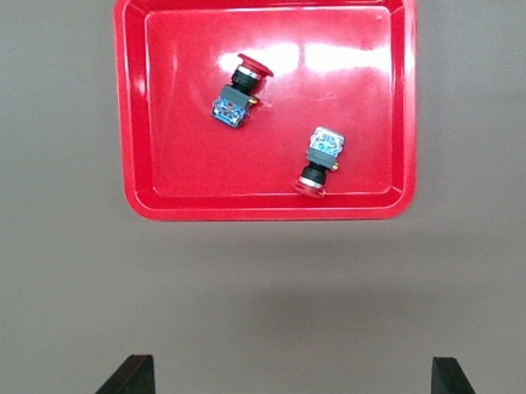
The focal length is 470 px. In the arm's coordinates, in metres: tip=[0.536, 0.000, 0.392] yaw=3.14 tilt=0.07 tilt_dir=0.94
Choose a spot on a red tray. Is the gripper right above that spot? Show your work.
Red tray: pixel (175, 135)
Going straight down, the gripper lands at: (330, 191)
Error right in the picture ≈ -0.184 m
Error up in the picture ≈ 0.070 m
Picture right, in the arm's axes = (cos(yaw), sin(yaw)) = (cos(3.14), sin(3.14)) = (-1.000, 0.002)
Picture up, in the arm's axes = (-sin(yaw), cos(yaw)) = (-0.002, -1.000)
Move = error right × picture right + error up × picture up = -0.184 × (-1.000, 0.002) + 0.070 × (-0.002, -1.000) = (0.184, -0.070) m
Goal = tip + move = (0.536, 0.000) + (0.184, -0.070) = (0.720, -0.070) m
Distance to move = √(0.184² + (-0.070)²) = 0.197 m
Lined up (within 0.02 m)? 0.197 ≥ 0.02, so no
